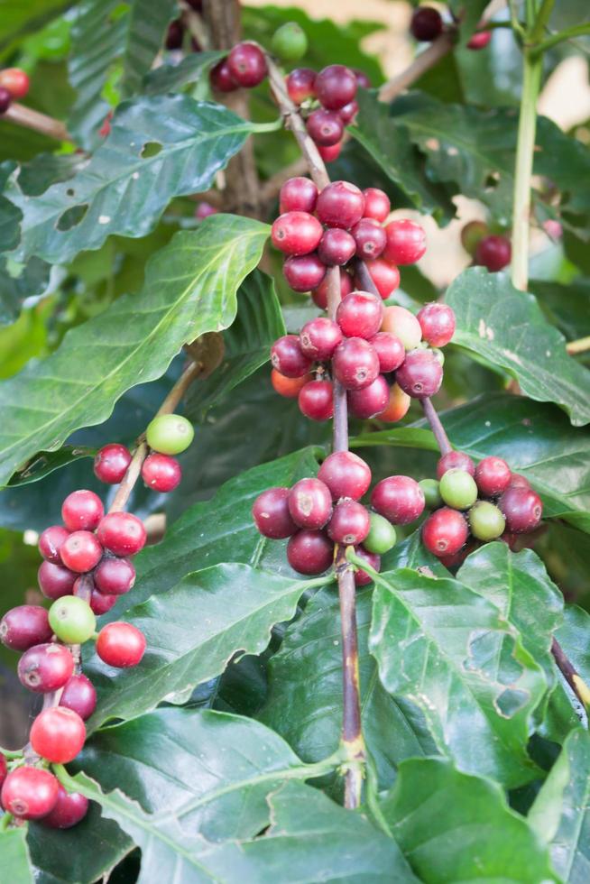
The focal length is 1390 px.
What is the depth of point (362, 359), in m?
0.37
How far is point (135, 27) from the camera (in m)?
0.57
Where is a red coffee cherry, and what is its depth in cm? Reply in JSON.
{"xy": [58, 734], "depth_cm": 33.7}
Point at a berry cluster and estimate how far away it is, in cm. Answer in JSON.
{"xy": [476, 505], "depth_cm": 38.7}
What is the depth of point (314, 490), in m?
0.35
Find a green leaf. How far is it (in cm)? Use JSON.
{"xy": [130, 176], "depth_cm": 46.8}
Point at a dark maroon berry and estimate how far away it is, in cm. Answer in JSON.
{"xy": [273, 514], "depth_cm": 36.6}
